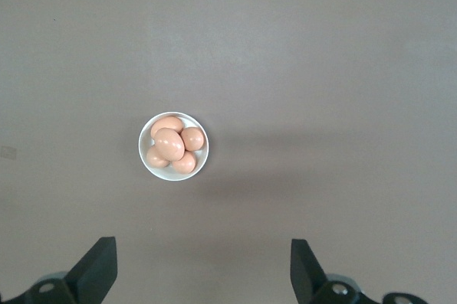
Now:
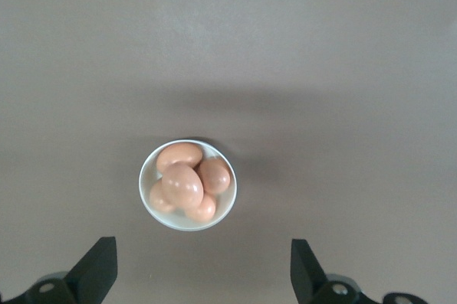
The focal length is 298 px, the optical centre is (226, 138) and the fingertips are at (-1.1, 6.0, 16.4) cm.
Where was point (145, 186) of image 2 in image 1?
[143, 148]
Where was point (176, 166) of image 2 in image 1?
[164, 129]
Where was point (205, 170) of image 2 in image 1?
[185, 133]
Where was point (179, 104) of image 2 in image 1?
[166, 90]
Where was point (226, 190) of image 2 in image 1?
[201, 148]
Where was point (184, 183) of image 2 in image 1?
[170, 141]
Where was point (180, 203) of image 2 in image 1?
[168, 157]
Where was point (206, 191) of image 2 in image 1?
[187, 149]
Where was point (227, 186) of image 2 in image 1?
[201, 145]
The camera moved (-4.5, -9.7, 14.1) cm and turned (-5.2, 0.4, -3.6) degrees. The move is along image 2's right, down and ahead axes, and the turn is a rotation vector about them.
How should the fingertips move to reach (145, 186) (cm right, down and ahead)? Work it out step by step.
In image 1: (143, 148)
Lens distortion: small
With the camera's turn undone = (143, 148) rotated by (5.2, -0.4, 3.6) degrees = (141, 116)
Parallax in y = 116 − 186 = -70 px
Pixels from centre = 116 − 138 = -22 px
Depth = (focal length × move down − pixels from centre × move ahead) ÷ parallax = (298 × (-9.7) − (-22) × 14.1) ÷ (-70) = (-2890.6 − (-310.2)) ÷ (-70) = -2580.4 ÷ (-70) = 36.9 cm
Right of the camera = (x − centre x) × depth ÷ focal length = (145 − 226) × 36.9 ÷ 298 = -10.0 cm
Down from the camera = (y − centre y) × depth ÷ focal length = (186 − 138) × 36.9 ÷ 298 = 5.9 cm
From the fingertips = (right, down, depth) − fingertips = (-10.0, 5.9, 36.9) − (-1.1, 6.0, 16.4) = (-8.9, -0.1, 20.5) cm
Between the fingers? no
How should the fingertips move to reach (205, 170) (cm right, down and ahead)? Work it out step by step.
In image 1: (185, 133)
Lens distortion: small
With the camera's turn undone = (185, 133) rotated by (5.2, -0.4, 3.6) degrees = (184, 103)
Parallax in y = 103 − 170 = -67 px
Pixels from centre = 103 − 138 = -35 px
Depth = (focal length × move down − pixels from centre × move ahead) ÷ parallax = (298 × (-9.7) − (-35) × 14.1) ÷ (-67) = (-2890.6 − (-493.5)) ÷ (-67) = -2397.1 ÷ (-67) = 35.8 cm
Right of the camera = (x − centre x) × depth ÷ focal length = (205 − 226) × 35.8 ÷ 298 = -2.5 cm
Down from the camera = (y − centre y) × depth ÷ focal length = (170 − 138) × 35.8 ÷ 298 = 3.8 cm
From the fingertips = (right, down, depth) − fingertips = (-2.5, 3.8, 35.8) − (-1.1, 6.0, 16.4) = (-1.4, -2.2, 19.4) cm
Between the fingers? no
